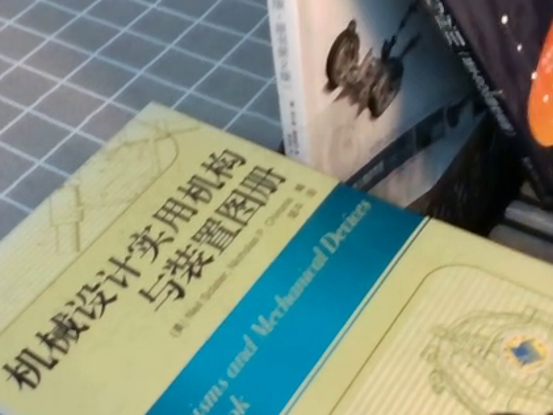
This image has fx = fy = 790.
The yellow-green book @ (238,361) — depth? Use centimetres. 29.9
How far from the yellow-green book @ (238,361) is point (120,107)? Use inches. 11.4
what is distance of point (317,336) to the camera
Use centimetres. 30.6
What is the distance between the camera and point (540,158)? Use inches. 16.3
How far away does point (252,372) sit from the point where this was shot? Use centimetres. 29.6
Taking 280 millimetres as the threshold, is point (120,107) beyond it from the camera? yep
